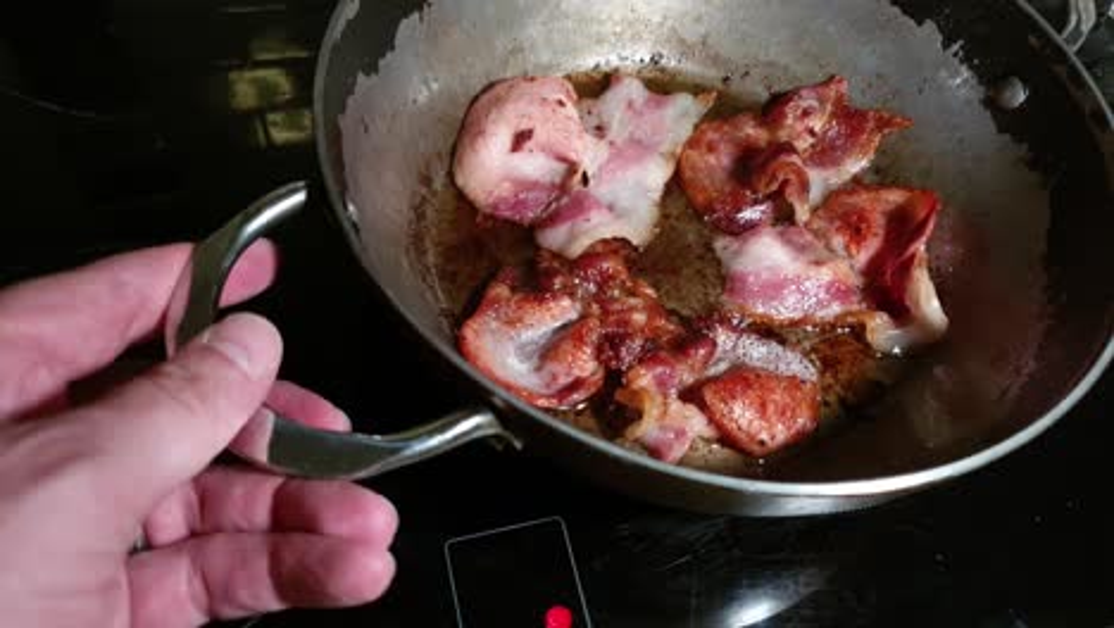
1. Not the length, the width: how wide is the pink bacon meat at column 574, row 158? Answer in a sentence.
The real-world width of the pink bacon meat at column 574, row 158 is close to 82 millimetres.
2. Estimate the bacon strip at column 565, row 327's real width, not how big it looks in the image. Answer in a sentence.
In reality, the bacon strip at column 565, row 327 is 66 millimetres wide.
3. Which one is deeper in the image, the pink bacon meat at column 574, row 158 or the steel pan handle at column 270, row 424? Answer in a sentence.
Of the two, the steel pan handle at column 270, row 424 and the pink bacon meat at column 574, row 158, the farther is the pink bacon meat.
